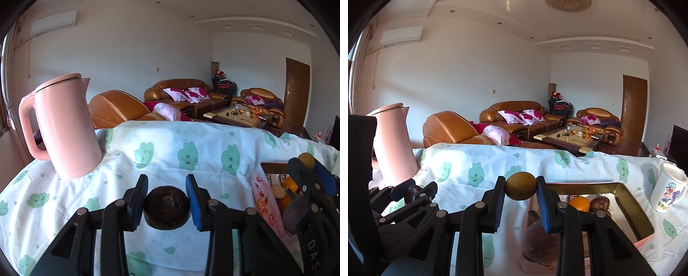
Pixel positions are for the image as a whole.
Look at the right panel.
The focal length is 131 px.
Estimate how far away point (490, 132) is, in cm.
133.9
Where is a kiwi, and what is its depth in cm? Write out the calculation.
Position in the image: (520, 189)
Edges: (521, 171), (521, 200)
Size in the image = 200 - 171 = 29 px
Actual size ≈ 2.6 cm
Depth = focal length · actual size / size in the image = 131 · 2.6 / 29 = 11.7 cm
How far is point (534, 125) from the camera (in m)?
2.633
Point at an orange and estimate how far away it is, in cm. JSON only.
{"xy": [579, 203], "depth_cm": 18.9}
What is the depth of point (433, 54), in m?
1.489
